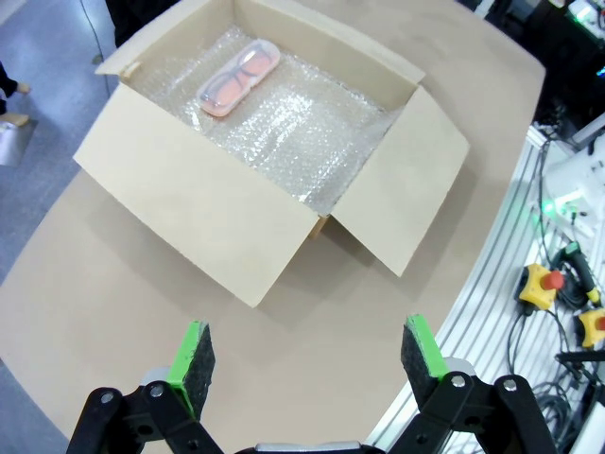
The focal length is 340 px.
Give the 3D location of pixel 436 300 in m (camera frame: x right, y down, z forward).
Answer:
(0.200, 0.102, 0.477)

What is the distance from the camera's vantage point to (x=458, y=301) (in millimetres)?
628

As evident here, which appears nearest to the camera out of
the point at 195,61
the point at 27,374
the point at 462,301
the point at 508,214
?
the point at 27,374

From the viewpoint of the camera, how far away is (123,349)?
1.370 feet

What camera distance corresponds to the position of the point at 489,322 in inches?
24.65

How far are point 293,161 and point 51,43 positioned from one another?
221.8 centimetres

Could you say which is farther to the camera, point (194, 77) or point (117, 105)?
point (194, 77)

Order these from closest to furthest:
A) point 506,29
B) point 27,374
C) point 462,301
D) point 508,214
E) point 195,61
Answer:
point 27,374 → point 195,61 → point 462,301 → point 508,214 → point 506,29

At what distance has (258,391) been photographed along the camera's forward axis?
1.390ft

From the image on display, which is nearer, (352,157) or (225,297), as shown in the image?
(225,297)

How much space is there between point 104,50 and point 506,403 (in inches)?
85.79

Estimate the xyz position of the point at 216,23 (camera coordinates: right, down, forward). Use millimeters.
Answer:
(-148, -362, 505)

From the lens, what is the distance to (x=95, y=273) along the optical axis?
43.9 cm

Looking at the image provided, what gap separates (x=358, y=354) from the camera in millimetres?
448

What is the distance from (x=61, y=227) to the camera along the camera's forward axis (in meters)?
0.449

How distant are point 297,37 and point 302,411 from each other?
0.572 m

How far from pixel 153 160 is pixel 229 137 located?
141 millimetres

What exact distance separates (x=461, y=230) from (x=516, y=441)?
0.484m

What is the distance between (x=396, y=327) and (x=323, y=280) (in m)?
0.125

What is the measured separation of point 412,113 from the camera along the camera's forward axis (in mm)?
431

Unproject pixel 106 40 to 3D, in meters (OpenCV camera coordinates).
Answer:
(-1.149, -1.127, 1.560)

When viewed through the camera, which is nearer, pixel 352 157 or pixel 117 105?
pixel 117 105

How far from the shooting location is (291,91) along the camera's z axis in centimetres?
53.5
